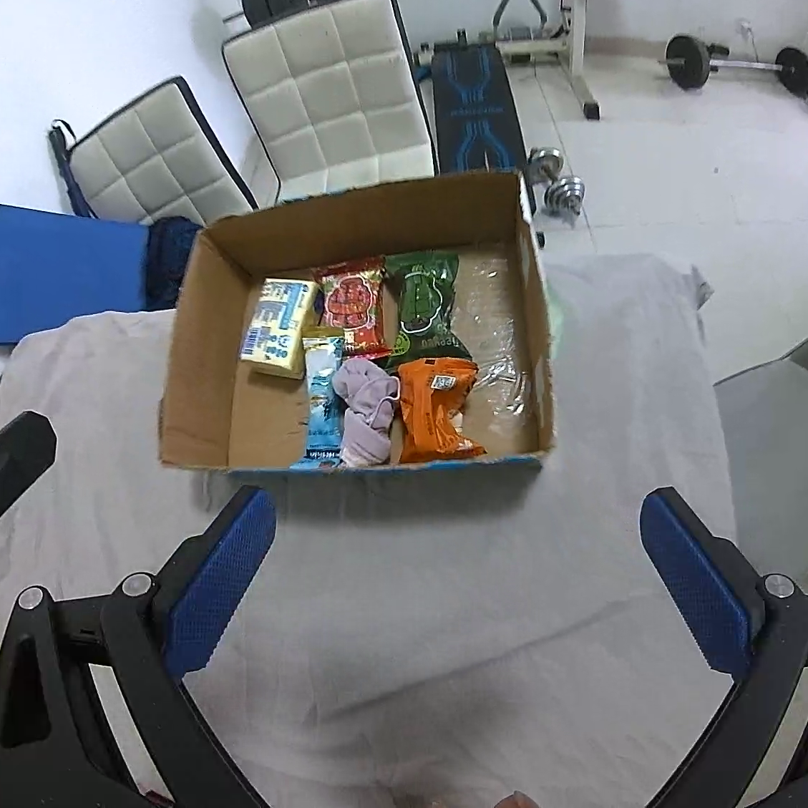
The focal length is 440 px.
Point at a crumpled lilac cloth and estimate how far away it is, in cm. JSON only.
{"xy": [365, 411], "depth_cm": 37.4}
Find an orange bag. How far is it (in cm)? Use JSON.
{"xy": [435, 408], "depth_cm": 35.9}
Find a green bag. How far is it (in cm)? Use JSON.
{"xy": [424, 304], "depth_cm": 39.6}
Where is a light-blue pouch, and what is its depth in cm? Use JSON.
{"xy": [324, 404], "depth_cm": 39.0}
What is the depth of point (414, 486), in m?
0.389
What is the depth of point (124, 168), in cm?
74.5
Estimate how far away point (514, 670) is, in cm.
31.3
